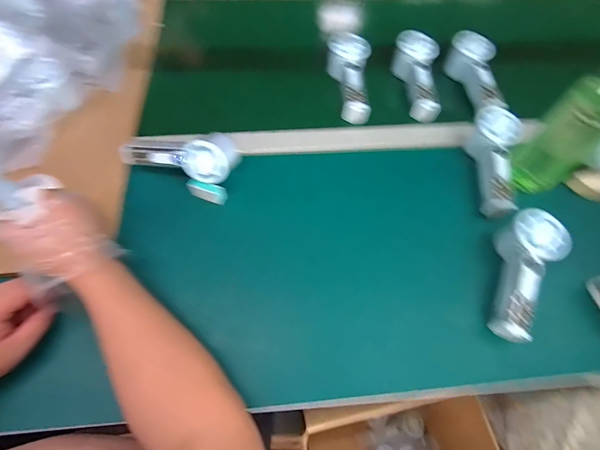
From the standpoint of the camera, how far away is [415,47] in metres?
0.551

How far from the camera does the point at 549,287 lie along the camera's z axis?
0.441m

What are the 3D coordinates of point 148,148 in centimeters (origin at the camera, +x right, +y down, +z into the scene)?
(-21.1, -10.6, 45.4)

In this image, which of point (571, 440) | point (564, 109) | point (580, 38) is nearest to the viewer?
point (564, 109)

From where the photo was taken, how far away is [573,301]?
413 mm

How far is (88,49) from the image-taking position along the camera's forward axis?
523 mm

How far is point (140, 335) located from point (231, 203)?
0.990ft

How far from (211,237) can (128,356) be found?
286mm

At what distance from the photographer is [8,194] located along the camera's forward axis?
0.327 m

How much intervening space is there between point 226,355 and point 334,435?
515mm

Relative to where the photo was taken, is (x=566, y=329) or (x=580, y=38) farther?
(x=580, y=38)

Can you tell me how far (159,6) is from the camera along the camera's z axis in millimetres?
707

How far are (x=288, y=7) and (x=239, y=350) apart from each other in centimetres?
77.3

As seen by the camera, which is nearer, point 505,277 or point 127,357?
point 127,357

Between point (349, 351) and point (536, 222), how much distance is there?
0.390m

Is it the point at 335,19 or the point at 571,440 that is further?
the point at 335,19

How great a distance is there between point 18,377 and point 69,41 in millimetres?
469

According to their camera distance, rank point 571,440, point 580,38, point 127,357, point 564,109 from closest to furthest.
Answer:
point 127,357 → point 564,109 → point 571,440 → point 580,38

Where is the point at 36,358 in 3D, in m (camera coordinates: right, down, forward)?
(-0.301, 0.153, 0.370)

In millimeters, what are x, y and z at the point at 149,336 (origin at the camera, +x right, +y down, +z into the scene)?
(-159, 118, 340)

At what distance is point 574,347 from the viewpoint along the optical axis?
39.2 cm

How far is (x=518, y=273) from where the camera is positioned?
0.368 metres

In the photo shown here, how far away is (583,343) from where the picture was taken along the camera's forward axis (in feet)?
1.269
